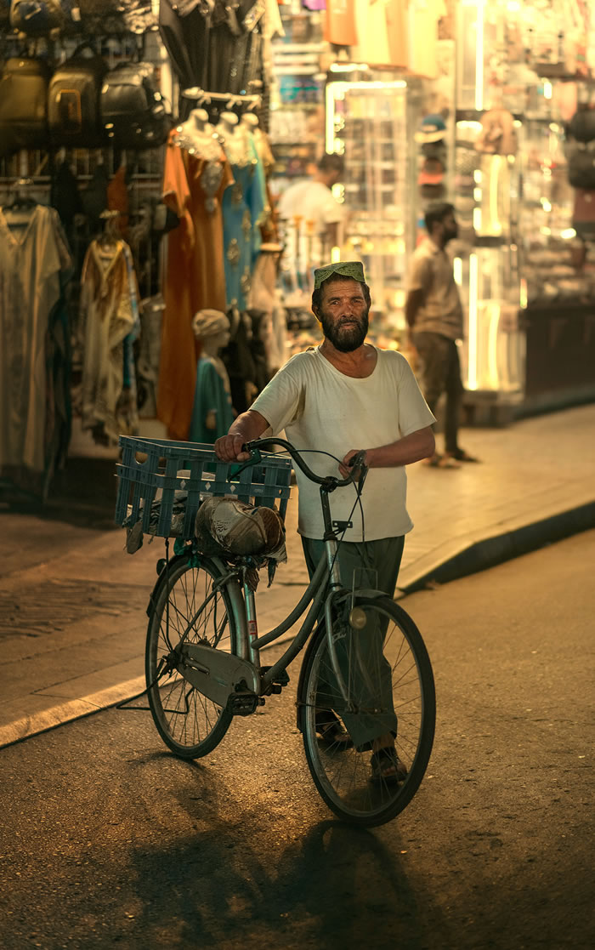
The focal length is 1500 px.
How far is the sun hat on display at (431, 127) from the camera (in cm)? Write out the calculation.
Endpoints: (415, 133), (446, 133)
True size ≈ 28.5 cm
Size in the image = 446 - 415 = 31 px
Depth = focal length * true size / size in the image = 1500 * 28.5 / 31 = 1379.0 cm
